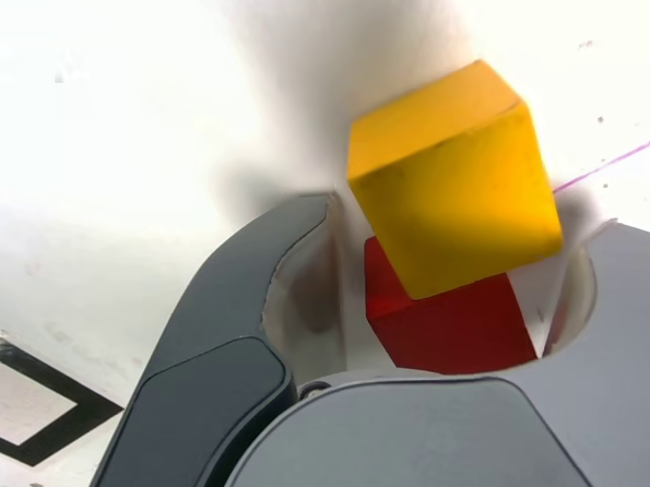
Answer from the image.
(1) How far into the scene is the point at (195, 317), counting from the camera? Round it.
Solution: I'd estimate 8 centimeters.
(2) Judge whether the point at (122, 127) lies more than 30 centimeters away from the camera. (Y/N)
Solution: N.
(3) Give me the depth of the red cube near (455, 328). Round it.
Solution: Its depth is about 12 centimeters.
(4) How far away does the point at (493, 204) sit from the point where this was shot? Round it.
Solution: 9 centimeters, roughly.
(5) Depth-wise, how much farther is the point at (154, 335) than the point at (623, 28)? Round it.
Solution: Looks like 8 centimeters.
